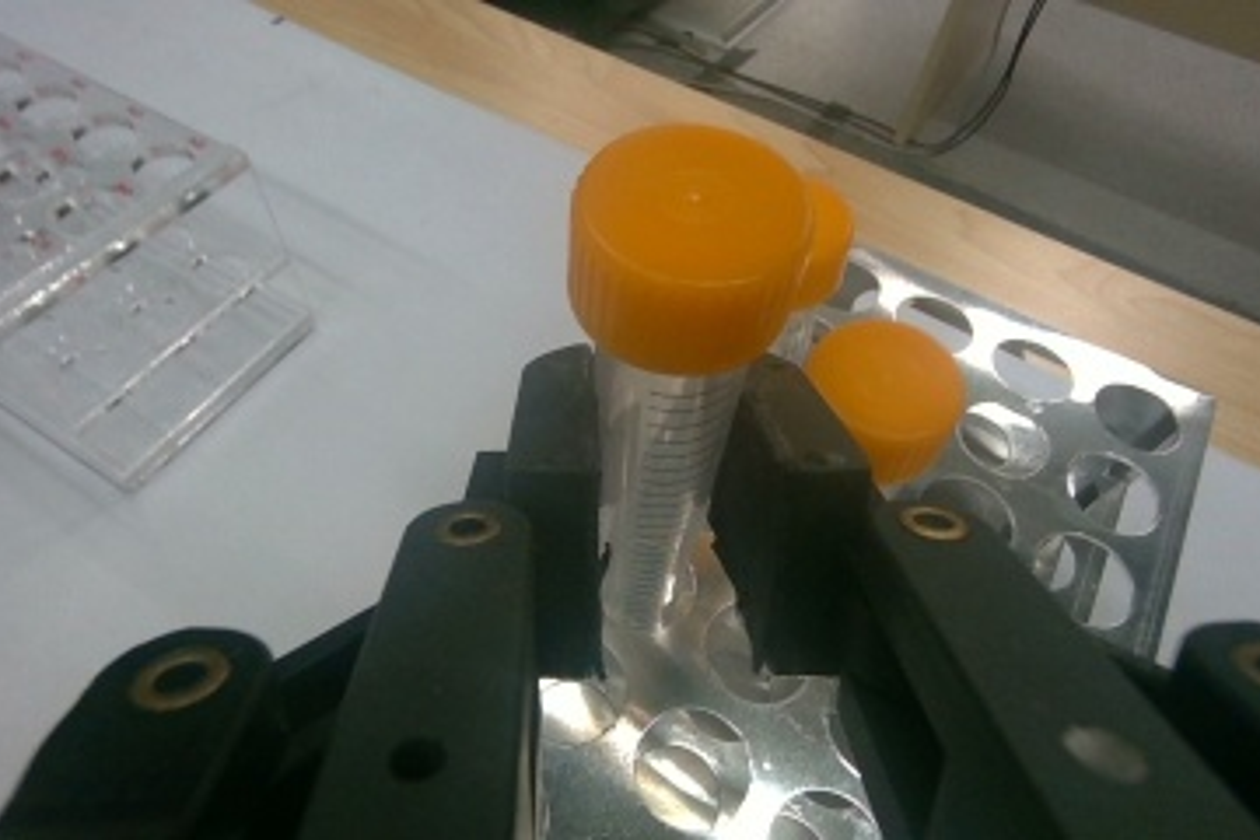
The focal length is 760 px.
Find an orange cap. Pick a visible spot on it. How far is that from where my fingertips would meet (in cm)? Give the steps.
Where the fingertips would meet: at (661, 464), depth ≈ 11.2 cm
Orange cap: at (883, 372), depth ≈ 9.9 cm
Forward = object depth - fingertip depth = 9.9 - 11.2 = -1.3 cm
Right of the fingertips ≈ 2.8 cm
Down from the fingertips ≈ -1.3 cm
Total distance = √(forward² + right² + down²) = √((-1.3)² + 2.8² + (-1.3)²) = 3.3 cm
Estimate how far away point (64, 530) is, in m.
0.219
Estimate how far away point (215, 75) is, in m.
0.346
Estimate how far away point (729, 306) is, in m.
0.054
